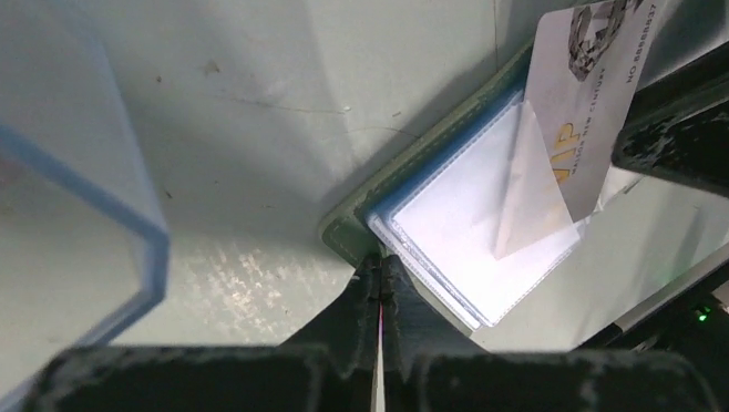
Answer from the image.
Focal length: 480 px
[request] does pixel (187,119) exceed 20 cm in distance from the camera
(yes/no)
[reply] No
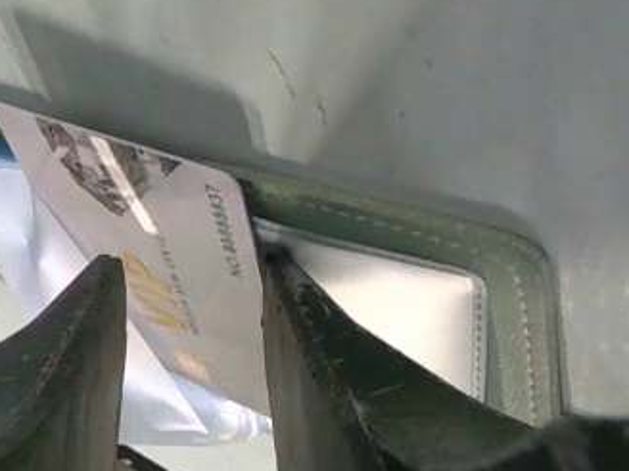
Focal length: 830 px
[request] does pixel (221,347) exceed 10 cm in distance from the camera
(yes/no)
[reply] Yes
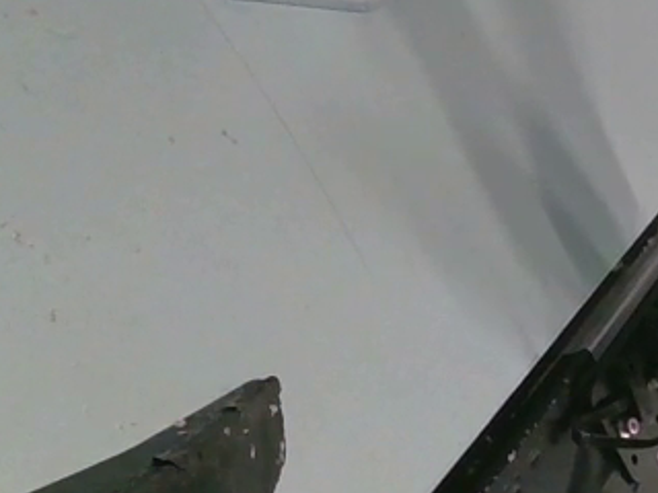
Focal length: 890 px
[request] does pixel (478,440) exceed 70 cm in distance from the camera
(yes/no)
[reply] No
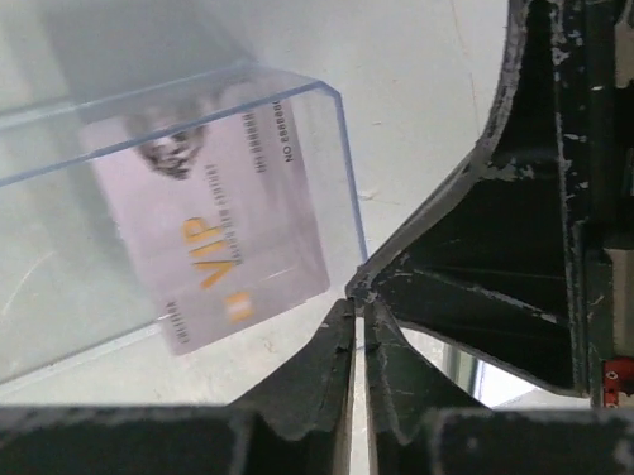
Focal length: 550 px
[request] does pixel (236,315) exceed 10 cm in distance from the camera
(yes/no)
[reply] Yes
